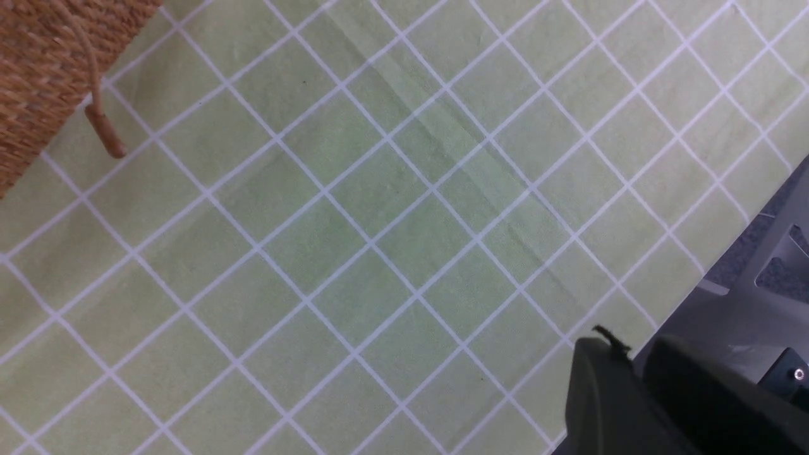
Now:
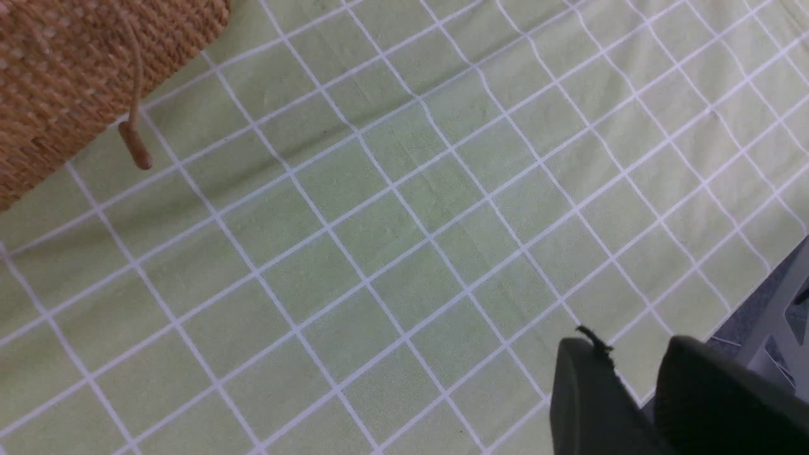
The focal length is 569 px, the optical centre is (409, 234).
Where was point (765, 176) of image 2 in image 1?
[793, 71]
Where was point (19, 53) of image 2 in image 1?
out of view
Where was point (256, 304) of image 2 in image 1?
[263, 280]
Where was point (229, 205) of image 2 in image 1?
[218, 180]
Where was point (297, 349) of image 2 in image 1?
[310, 319]
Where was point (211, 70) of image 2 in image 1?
[173, 27]
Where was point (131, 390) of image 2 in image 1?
[152, 379]
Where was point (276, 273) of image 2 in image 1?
[278, 245]
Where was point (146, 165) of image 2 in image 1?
[120, 154]
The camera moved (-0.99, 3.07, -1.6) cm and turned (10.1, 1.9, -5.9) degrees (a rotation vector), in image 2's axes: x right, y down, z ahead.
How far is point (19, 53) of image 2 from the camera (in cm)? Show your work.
Match in image 1: out of view, so can't triangulate
Depth by eye ≈ 22.8 cm
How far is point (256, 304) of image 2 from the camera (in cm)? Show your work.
Match in image 1: (263, 280)
Lens distortion: small
Corrected for the turn = (263, 280) rotated by (-10.1, -1.9, 5.9) degrees = (229, 367)
Parallax in y = 367 - 304 = 63 px
Pixels from centre = 367 - 234 = 133 px
Depth = (focal length * move down - pixels from centre * move ahead) / parallax = (569 * 3.07 - 133 * (-1.6)) / 63 = (1746.83 - (-212.8)) / 63 = 1959.63 / 63 = 31.1 cm
